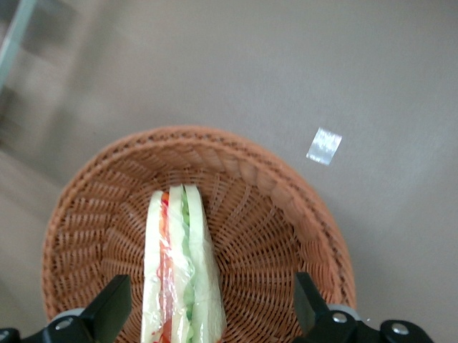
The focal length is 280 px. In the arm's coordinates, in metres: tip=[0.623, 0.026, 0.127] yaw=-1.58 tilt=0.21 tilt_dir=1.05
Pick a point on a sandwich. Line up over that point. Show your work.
Sandwich: pixel (183, 311)
Going straight down, the gripper lands at: (240, 219)
Gap right in the picture ~ -0.027 m
Gap up in the picture ~ -0.045 m
Picture right, in the arm's axes = (cos(yaw), sin(yaw)) = (cos(-1.58), sin(-1.58)) = (-0.009, -1.000)
Picture up, in the arm's axes = (-sin(yaw), cos(yaw)) = (1.000, -0.009)
Move = gap right * picture right + gap up * picture up = -0.027 * (-0.009, -1.000) + (-0.045) * (1.000, -0.009) = (-0.045, 0.027) m
New position = tip + move = (0.623, 0.026) + (-0.045, 0.027) = (0.578, 0.053) m
Length of the move = sqrt((-0.045)**2 + 0.027**2) = 0.052 m
Lined up to begin with (within 0.02 m)? 0.052 >= 0.02, so no
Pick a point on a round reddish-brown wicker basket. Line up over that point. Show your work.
Round reddish-brown wicker basket: pixel (274, 230)
Going straight down, the gripper lands at: (240, 219)
Gap right in the picture ~ 0.034 m
Gap up in the picture ~ -0.010 m
Picture right, in the arm's axes = (cos(yaw), sin(yaw)) = (cos(-1.58), sin(-1.58)) = (-0.009, -1.000)
Picture up, in the arm's axes = (-sin(yaw), cos(yaw)) = (1.000, -0.009)
Move = gap right * picture right + gap up * picture up = 0.034 * (-0.009, -1.000) + (-0.010) * (1.000, -0.009) = (-0.010, -0.034) m
New position = tip + move = (0.623, 0.026) + (-0.010, -0.034) = (0.613, -0.008) m
Length of the move = sqrt((-0.010)**2 + (-0.034)**2) = 0.035 m
Lined up to begin with (within 0.02 m)? 0.035 >= 0.02, so no
